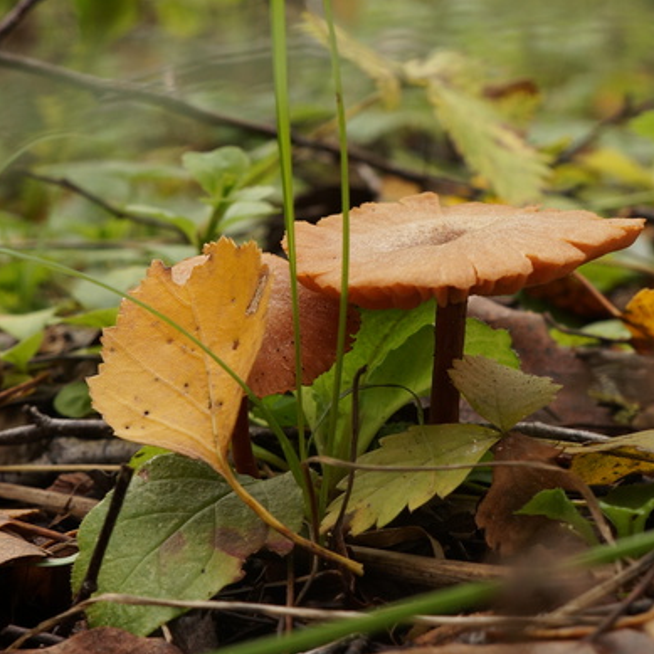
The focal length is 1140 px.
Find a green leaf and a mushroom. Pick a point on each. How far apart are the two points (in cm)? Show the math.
Green leaf: at (179, 538), depth ≈ 22.9 cm
Mushroom: at (453, 261), depth ≈ 21.5 cm
Gap across the image ≈ 7.8 cm
Depth gap = 22.9 − 21.5 = 1.4 cm
Straight-line distance = √(gap across the image² + depth gap²) = √(7.8² + 1.4²) = 7.9 cm
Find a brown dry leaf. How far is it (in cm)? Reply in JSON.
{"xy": [180, 367], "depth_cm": 23.1}
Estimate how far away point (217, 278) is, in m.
0.23
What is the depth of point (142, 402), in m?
0.23
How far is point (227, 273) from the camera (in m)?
0.23
